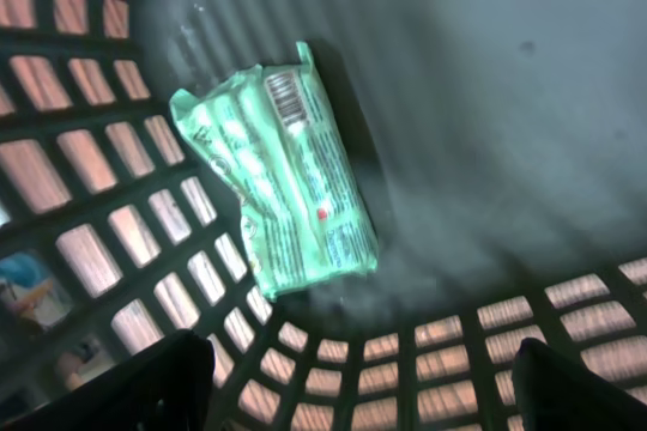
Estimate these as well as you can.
Please estimate the fingertips' distance from the pale green packet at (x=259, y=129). [centimeters] Reply in plain English.

The pale green packet is 13.0 centimeters away.

